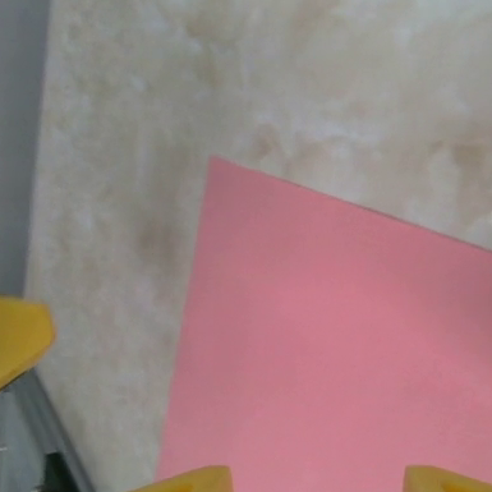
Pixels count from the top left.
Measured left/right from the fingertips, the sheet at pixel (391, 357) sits 2.3 centimeters right.
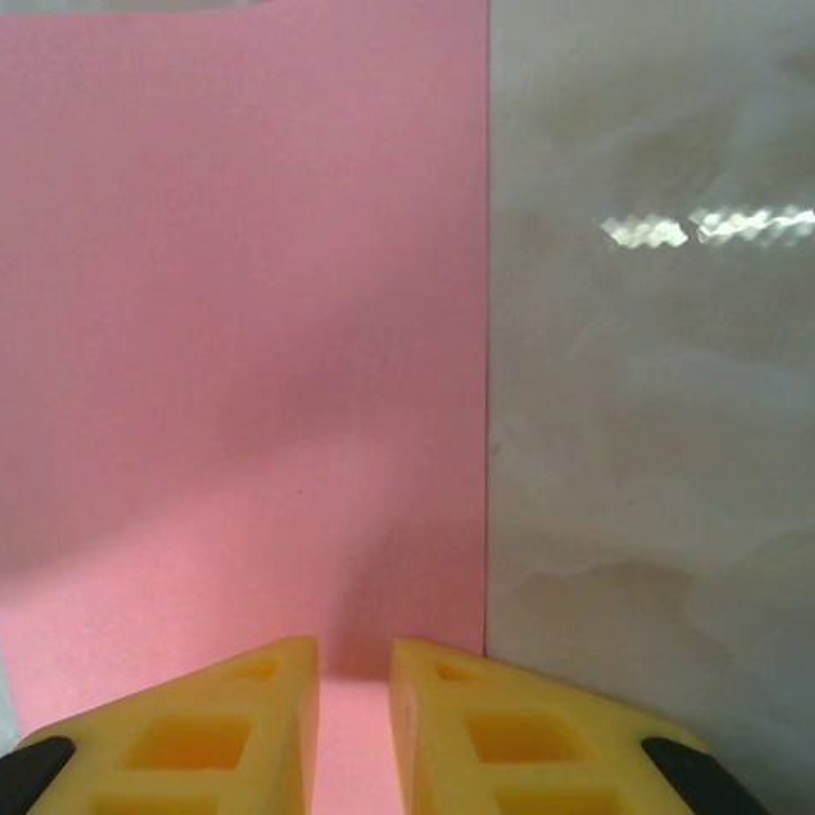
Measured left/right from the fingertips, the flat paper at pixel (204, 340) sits 2.2 centimeters left.
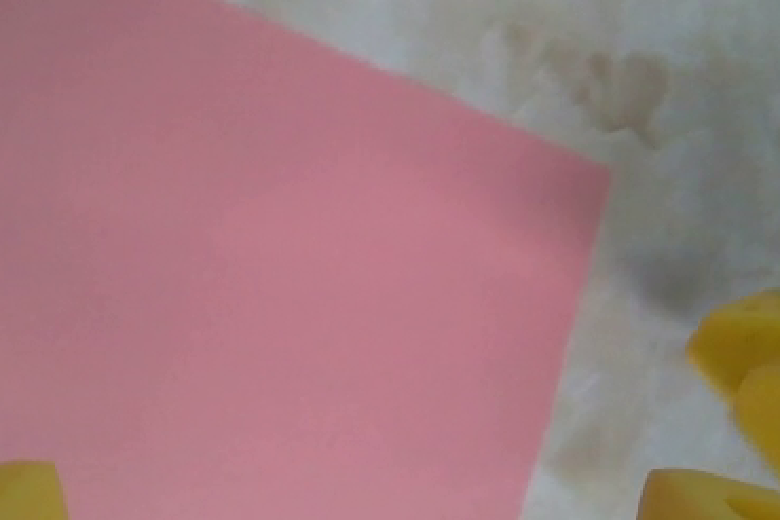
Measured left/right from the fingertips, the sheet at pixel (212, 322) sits 3.0 centimeters left.
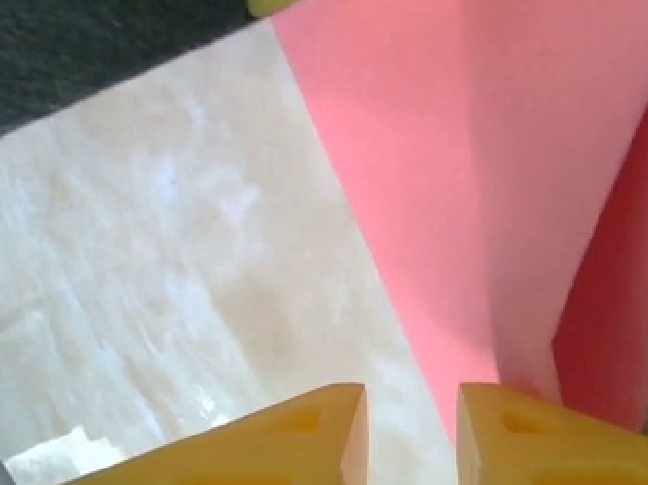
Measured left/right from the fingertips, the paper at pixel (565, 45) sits 1.7 centimeters right.
